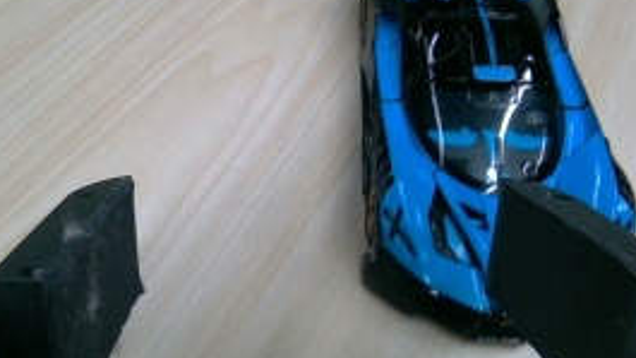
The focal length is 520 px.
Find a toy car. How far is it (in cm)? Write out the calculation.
Pixel: (478, 116)
Opposite edges: (364, 126), (596, 123)
Size in pixels = sqrt((596 - 364)**2 + (126 - 123)**2) = 232 px
Physical size ~ 6.4 cm
Distance = focal length * physical size / size in pixels = 520 * 6.4 / 232 = 14.3 cm
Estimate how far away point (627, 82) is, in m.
0.188
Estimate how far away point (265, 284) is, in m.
0.148
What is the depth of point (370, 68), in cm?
16.6
